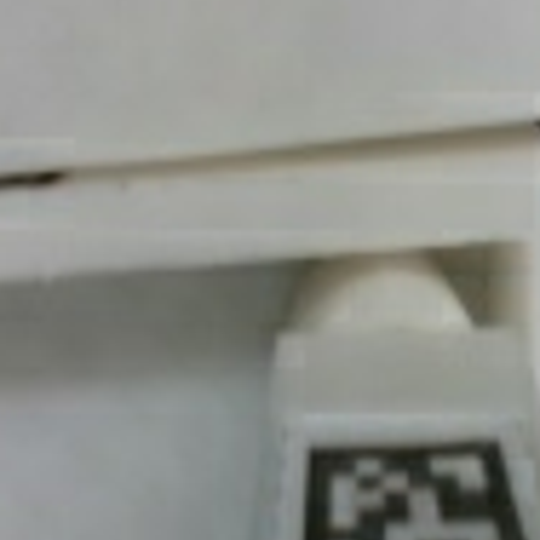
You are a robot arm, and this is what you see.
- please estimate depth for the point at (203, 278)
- 15.1 cm
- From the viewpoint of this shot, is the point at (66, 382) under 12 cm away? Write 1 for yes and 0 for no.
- 0
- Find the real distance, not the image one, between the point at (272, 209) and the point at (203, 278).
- 2.9 cm
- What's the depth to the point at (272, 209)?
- 12.4 cm
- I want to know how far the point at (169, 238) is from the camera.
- 12.5 cm
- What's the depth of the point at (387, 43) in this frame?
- 11.9 cm
